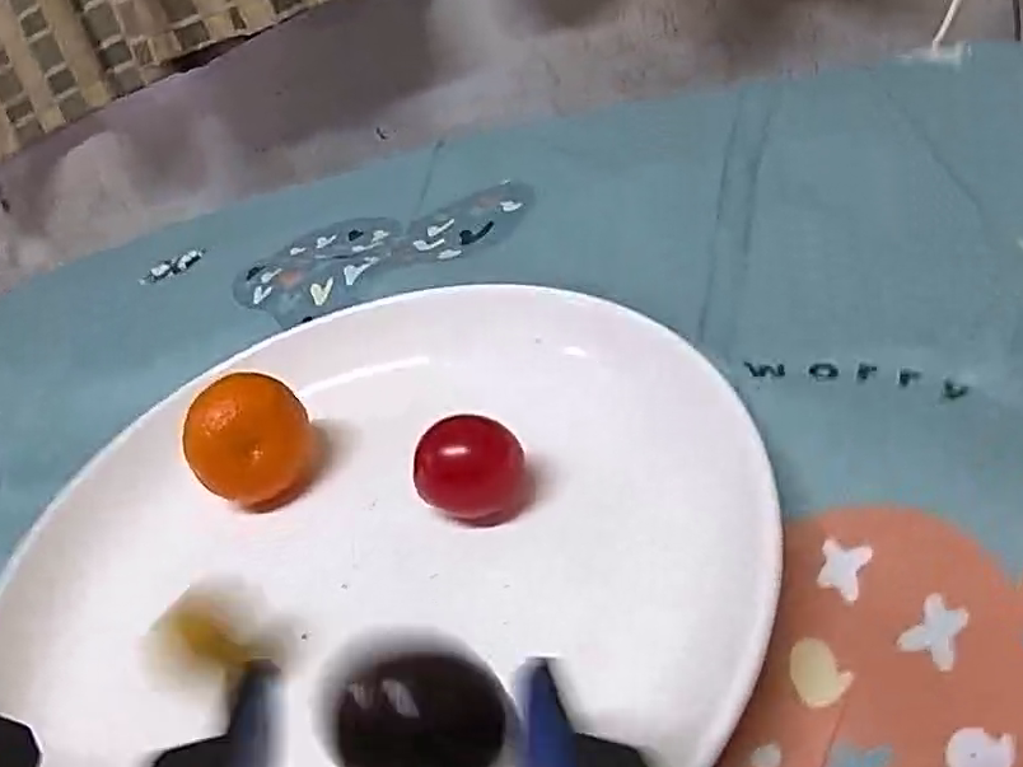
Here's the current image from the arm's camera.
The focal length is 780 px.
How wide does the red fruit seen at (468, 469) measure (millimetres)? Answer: ~35 mm
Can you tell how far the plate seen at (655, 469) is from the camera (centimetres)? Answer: ~21.5 cm
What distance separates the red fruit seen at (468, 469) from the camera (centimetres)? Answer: ~22.4 cm
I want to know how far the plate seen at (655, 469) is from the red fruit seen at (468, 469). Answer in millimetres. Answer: ~54 mm
